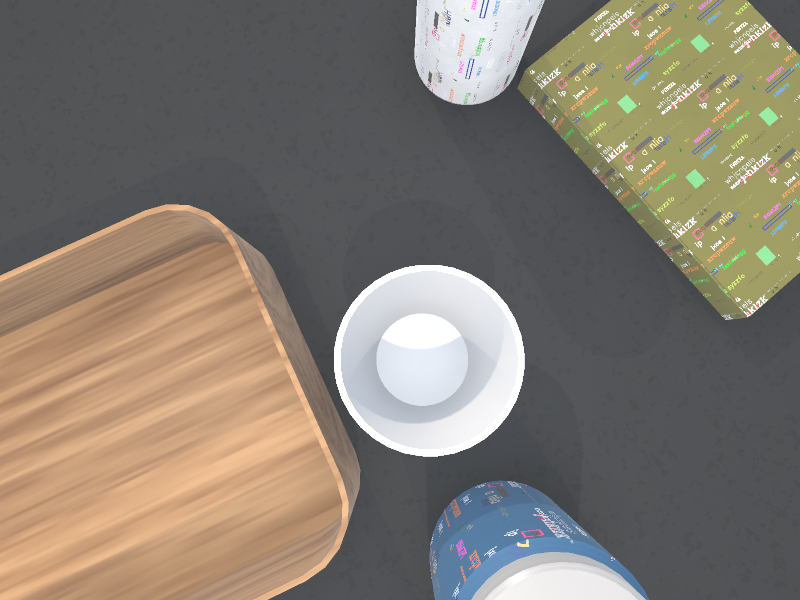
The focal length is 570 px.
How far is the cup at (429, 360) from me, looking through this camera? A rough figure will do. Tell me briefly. The cup at (429, 360) sits about 0.34m away.
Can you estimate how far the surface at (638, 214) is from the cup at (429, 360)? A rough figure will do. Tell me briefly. Around 0.16m.
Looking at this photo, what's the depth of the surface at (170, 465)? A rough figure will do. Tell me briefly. The depth is 0.33m.
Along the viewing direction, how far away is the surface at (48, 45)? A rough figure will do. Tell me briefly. About 0.37m.
